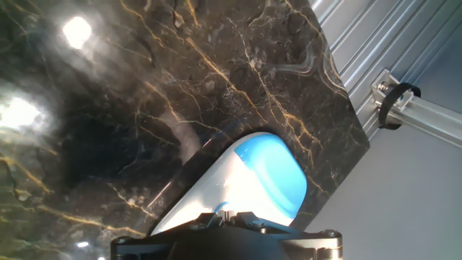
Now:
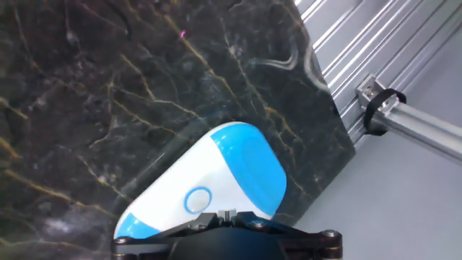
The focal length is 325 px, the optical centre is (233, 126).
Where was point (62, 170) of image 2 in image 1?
[93, 199]
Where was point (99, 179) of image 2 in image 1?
[129, 202]
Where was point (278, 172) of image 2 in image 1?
[298, 176]
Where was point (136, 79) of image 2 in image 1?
[161, 103]
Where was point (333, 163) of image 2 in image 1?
[348, 159]
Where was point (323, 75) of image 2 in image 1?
[339, 75]
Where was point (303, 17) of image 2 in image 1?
[320, 21]
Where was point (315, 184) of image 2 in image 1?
[332, 181]
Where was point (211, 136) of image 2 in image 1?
[235, 149]
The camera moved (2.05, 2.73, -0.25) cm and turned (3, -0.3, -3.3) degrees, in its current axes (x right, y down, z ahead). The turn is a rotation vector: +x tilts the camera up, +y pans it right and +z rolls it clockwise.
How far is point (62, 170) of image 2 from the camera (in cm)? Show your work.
Same point in image 1: (93, 199)
Lens distortion: small
Corrected for the turn = (93, 199) rotated by (-3, 0.3, 3.3) degrees = (89, 209)
Parallax in y = 209 − 170 = 39 px
Pixels from centre = 209 − 126 = 83 px
Depth = (focal length × move down − pixels from centre × move ahead) ÷ parallax = (325 × 2.73 − 83 × (-0.25)) ÷ 39 = (887.25 − (-20.75)) ÷ 39 = 908 ÷ 39 = 23.3 cm
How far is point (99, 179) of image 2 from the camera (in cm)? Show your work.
Same point in image 1: (129, 202)
Lens distortion: small
Corrected for the turn = (129, 202) rotated by (-3, 0.3, 3.3) degrees = (125, 214)
Parallax in y = 214 − 179 = 35 px
Pixels from centre = 214 − 126 = 88 px
Depth = (focal length × move down − pixels from centre × move ahead) ÷ parallax = (325 × 2.73 − 88 × (-0.25)) ÷ 35 = (887.25 − (-22)) ÷ 35 = 909.25 ÷ 35 = 26.0 cm
